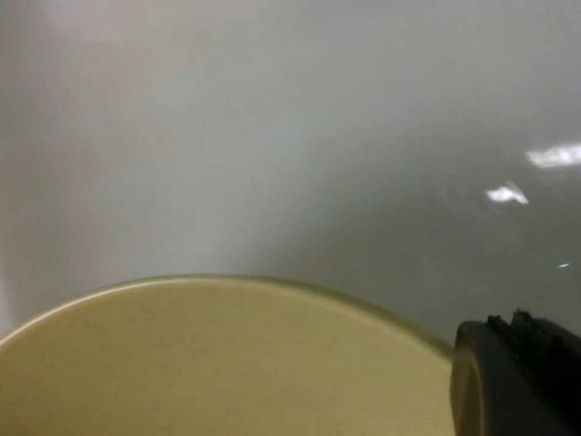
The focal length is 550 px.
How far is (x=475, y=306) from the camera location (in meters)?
0.221

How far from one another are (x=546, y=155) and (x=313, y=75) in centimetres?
10.4

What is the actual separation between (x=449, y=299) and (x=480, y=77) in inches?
3.65

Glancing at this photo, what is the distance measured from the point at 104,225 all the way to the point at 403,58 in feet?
0.535

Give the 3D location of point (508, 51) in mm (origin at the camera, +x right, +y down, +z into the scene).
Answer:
(89, -68, 225)

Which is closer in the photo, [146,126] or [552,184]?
[552,184]

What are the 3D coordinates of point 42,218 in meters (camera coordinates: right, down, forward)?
(-0.127, 0.000, 0.283)

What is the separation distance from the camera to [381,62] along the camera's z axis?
240mm

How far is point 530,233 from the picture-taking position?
21.7cm

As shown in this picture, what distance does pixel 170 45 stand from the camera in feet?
0.891

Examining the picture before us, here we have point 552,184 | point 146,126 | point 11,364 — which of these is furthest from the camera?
point 146,126

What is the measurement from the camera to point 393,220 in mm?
234

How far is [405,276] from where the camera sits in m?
0.230

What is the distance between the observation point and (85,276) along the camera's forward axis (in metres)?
0.273

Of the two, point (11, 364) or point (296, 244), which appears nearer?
point (11, 364)

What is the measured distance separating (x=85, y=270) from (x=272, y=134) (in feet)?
0.381

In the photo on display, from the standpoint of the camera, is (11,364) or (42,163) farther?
(42,163)

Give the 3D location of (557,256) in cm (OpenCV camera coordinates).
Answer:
(10.4, 1.5, 21.3)

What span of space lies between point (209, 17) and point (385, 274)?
14.9 centimetres

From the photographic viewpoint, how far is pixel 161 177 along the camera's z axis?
267mm

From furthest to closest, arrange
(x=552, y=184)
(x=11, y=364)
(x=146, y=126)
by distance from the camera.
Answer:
(x=146, y=126) → (x=552, y=184) → (x=11, y=364)

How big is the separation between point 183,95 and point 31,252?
0.370 ft

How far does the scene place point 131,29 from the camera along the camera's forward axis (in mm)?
279
